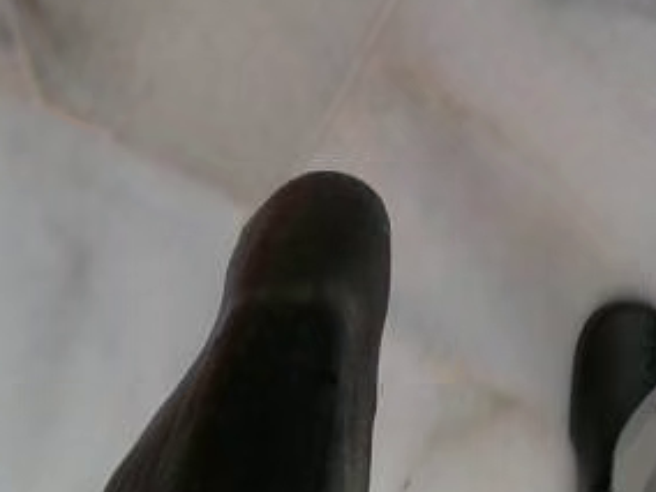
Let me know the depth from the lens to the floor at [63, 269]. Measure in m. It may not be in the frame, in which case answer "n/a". About 0.655 metres from the camera.
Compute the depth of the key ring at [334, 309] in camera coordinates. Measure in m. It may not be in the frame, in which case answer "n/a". n/a
